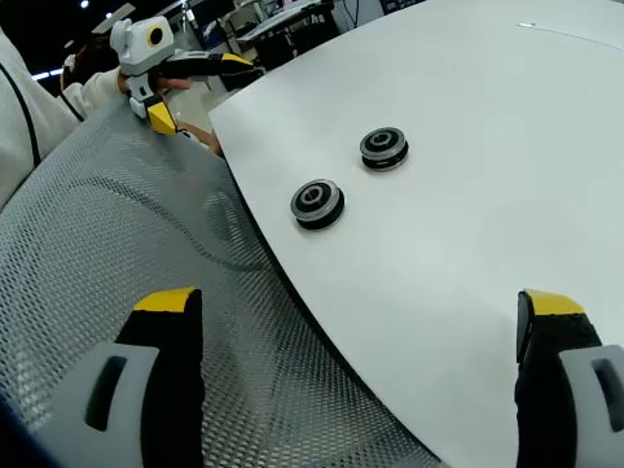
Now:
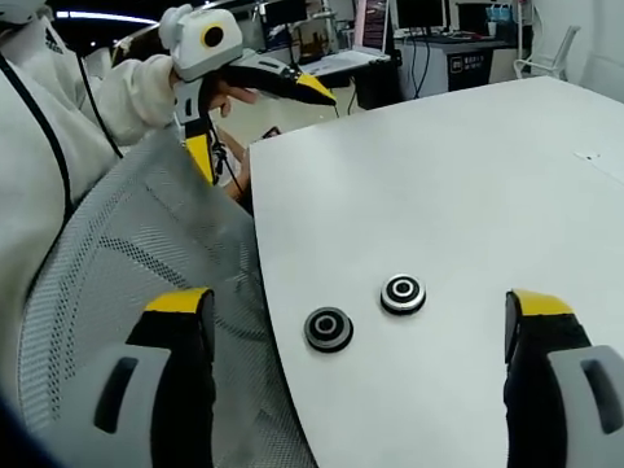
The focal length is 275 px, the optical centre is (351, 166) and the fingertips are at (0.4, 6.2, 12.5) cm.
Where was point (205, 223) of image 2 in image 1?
[173, 162]
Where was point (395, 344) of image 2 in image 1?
[386, 199]
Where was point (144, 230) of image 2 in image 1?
[114, 170]
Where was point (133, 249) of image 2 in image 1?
[105, 182]
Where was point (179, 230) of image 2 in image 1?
[148, 170]
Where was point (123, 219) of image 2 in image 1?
[92, 164]
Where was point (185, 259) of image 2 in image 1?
[159, 189]
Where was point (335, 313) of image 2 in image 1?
[320, 182]
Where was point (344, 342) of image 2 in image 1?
[335, 209]
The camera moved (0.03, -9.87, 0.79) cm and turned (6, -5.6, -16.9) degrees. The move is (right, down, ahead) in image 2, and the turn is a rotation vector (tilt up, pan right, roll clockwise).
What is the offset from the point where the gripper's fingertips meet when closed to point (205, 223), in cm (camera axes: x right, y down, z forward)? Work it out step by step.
In image 1: (173, 162)
Lens distortion: too large to triangulate
Depth: about 30.1 cm
Right of the camera: about -18.0 cm
Down from the camera: about 7.1 cm
From the fingertips = (right, down, depth) - fingertips = (-18.0, 7.1, 30.1) - (0.4, 6.2, 12.5) = (-18.4, 0.9, 17.6) cm
Between the fingers? no
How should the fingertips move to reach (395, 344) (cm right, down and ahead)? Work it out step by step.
In image 1: (386, 199)
Lens distortion: too large to triangulate
Depth: about 20.7 cm
Right of the camera: about 4.0 cm
Down from the camera: about 15.9 cm
From the fingertips = (right, down, depth) - fingertips = (4.0, 15.9, 20.7) - (0.4, 6.2, 12.5) = (3.6, 9.7, 8.2) cm
Between the fingers? no
